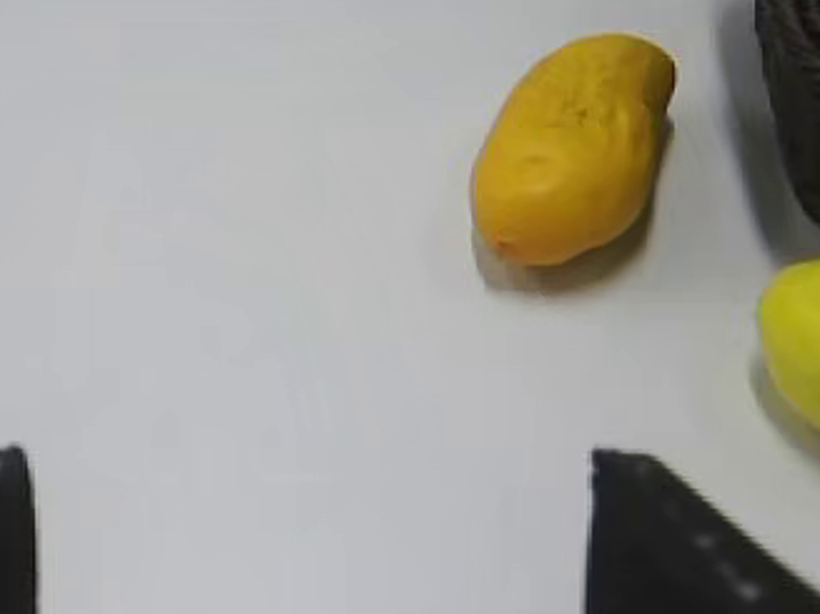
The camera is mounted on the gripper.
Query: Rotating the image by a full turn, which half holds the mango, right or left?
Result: right
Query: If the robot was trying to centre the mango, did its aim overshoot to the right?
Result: no
